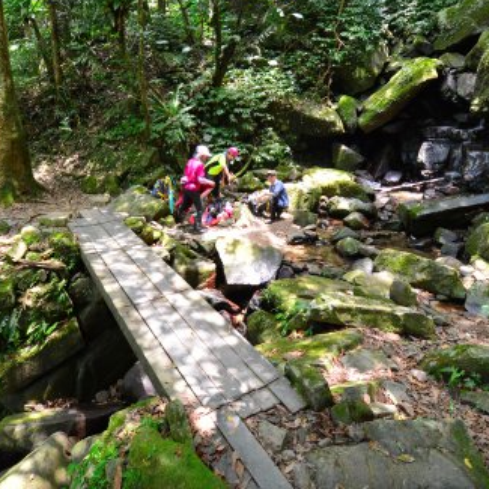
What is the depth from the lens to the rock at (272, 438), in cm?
283.1
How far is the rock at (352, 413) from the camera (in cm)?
291.4
